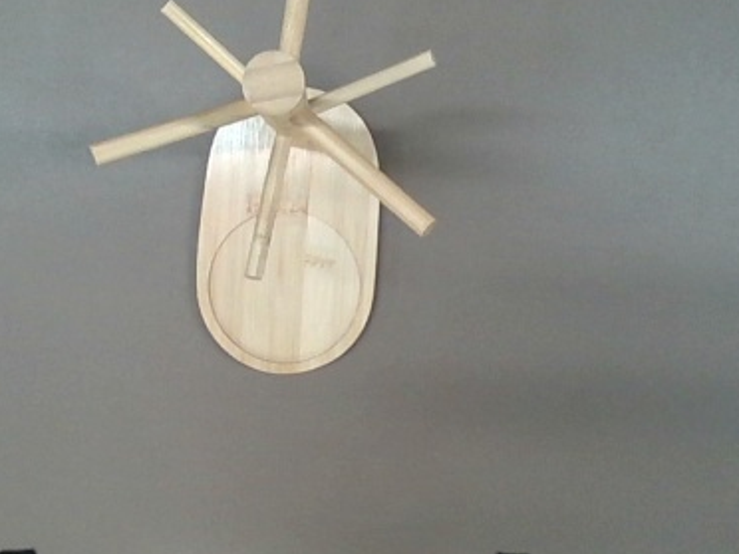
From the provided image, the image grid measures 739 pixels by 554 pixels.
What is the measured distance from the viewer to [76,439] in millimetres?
610

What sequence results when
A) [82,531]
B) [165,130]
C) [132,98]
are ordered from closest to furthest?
[165,130] < [132,98] < [82,531]

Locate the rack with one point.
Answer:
[287, 203]

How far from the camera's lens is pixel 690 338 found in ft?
2.073

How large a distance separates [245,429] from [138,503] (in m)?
0.111

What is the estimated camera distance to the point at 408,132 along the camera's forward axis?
598mm

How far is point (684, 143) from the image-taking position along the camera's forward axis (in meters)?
0.613

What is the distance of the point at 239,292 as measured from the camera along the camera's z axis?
59.4 cm

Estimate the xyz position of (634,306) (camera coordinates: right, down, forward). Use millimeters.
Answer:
(209, 24, 626)

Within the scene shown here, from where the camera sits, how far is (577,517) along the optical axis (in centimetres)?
64.4

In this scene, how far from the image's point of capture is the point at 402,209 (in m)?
0.320

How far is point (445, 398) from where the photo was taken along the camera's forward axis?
0.625m

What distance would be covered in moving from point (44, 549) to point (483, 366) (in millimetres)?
397

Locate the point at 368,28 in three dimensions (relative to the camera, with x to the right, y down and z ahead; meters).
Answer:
(-0.002, -0.186, 0.587)

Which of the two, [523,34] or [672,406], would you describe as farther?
[672,406]

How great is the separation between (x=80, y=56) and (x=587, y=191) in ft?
1.319

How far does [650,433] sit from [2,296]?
53.4 centimetres

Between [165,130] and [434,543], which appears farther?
[434,543]
